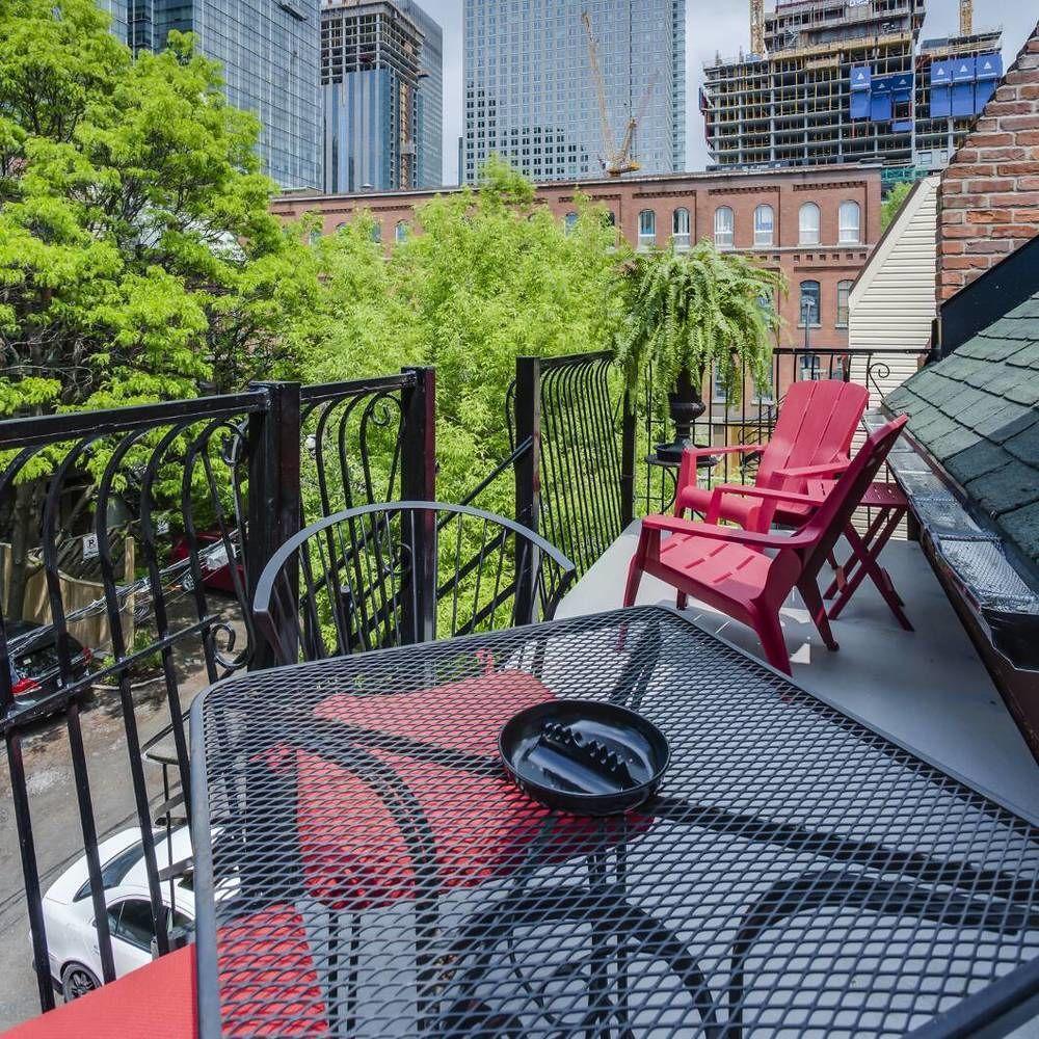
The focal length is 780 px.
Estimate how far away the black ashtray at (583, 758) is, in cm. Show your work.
Edge pixels: (499, 754), (669, 754)
True size ≈ 23.7 cm
Apparent size = 669 - 499 = 170 px
Depth = focal length * true size / apparent size = 780 * 23.7 / 170 = 108.7 cm
